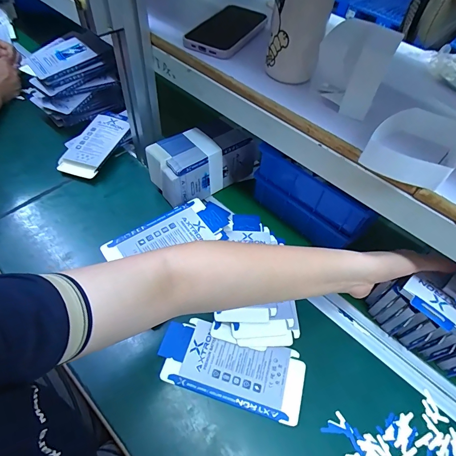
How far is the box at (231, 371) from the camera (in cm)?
41.9
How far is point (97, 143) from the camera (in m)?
0.617
